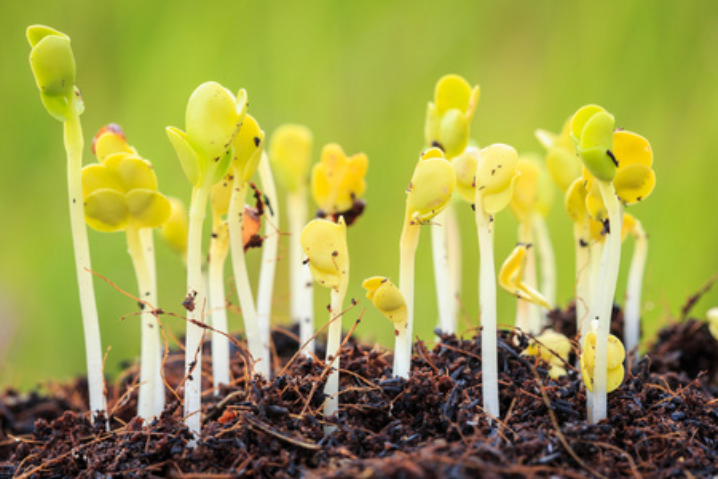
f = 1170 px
**How much length does the pale stem at (83, 262) have?**
40 millimeters

**How far would I have to move to get from the pale stem at (83, 262) to the sprout at (69, 112) in a straight line?**
19 millimeters

**How long is the sprout at (69, 112) at its longest point?**
48 millimeters

